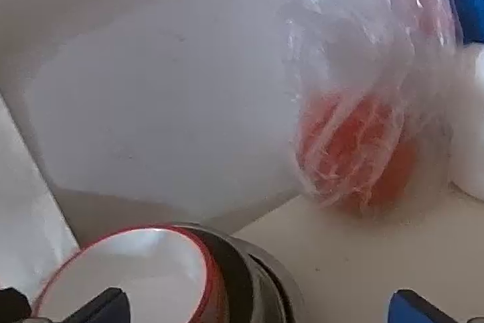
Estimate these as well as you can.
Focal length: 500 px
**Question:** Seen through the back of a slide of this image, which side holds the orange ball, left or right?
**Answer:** Left

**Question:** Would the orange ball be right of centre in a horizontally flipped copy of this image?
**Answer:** No

